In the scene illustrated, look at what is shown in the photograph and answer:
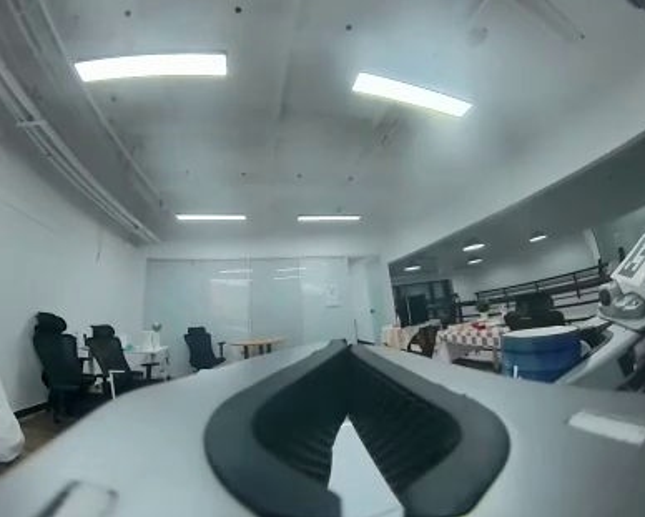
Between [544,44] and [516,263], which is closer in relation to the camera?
[544,44]

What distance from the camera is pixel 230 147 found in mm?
3778

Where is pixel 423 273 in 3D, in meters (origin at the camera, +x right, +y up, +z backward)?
(2.253, -0.376, -5.384)

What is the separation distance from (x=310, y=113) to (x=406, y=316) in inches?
146.17

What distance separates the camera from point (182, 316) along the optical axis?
4905 mm

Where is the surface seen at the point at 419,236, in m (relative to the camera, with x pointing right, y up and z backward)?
(2.015, 0.420, -4.928)

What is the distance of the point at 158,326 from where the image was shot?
3.266 meters

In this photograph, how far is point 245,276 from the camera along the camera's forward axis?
539.3 cm

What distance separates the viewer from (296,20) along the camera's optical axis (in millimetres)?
1786

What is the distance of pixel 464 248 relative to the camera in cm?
462.3

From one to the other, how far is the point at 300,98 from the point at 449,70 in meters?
2.007

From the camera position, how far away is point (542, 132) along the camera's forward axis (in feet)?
7.033

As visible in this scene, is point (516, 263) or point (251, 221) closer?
point (516, 263)

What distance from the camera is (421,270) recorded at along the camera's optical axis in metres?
5.386

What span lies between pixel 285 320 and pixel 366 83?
185.76 inches

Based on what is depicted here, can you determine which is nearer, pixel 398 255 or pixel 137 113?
pixel 137 113

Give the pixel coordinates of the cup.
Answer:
[542, 351]

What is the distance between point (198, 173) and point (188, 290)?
2421 mm
